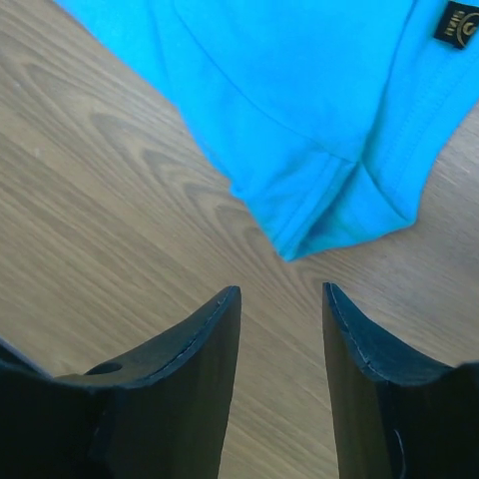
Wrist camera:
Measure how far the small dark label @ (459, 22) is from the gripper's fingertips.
13.2 centimeters
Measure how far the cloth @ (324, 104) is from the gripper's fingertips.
8.9 centimeters
